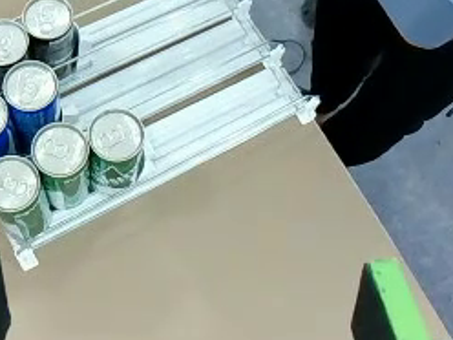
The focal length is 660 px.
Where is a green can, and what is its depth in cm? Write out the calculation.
Location: (115, 132)
Endpoints: (90, 150), (143, 150)
Span in the image = 143 - 90 = 53 px
Physical span: about 4.8 cm
Distance from the camera = focal length * physical span / span in the image = 660 * 4.8 / 53 = 59.8 cm
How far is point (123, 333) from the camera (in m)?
0.65
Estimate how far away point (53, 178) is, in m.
0.58
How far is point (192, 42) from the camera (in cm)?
79.2
